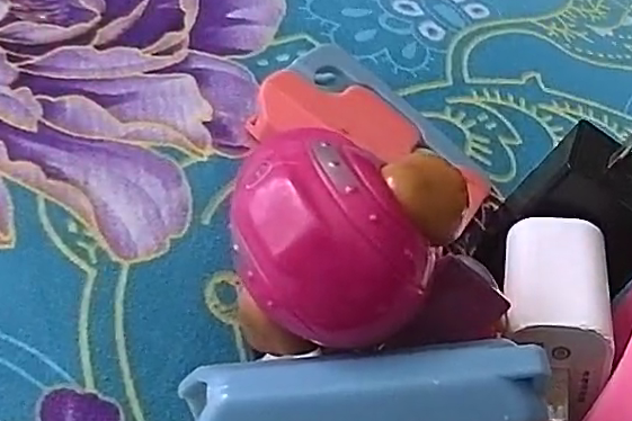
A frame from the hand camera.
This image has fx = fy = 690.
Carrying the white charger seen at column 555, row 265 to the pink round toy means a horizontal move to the left in the frame.
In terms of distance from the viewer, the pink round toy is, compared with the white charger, closer.
